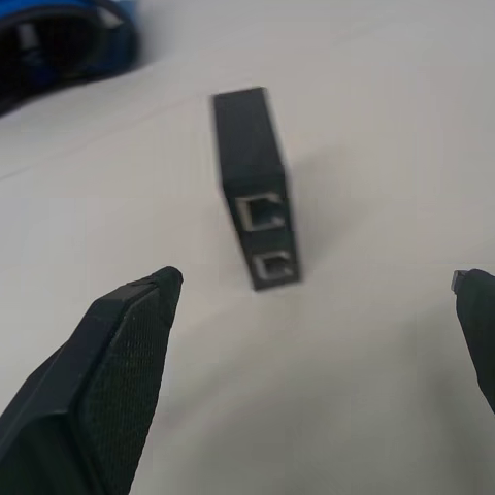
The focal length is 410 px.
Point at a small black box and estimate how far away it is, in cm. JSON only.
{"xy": [254, 175], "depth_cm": 11.0}
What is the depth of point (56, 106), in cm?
25.6
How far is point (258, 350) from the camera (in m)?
0.13
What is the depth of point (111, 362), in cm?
6.4
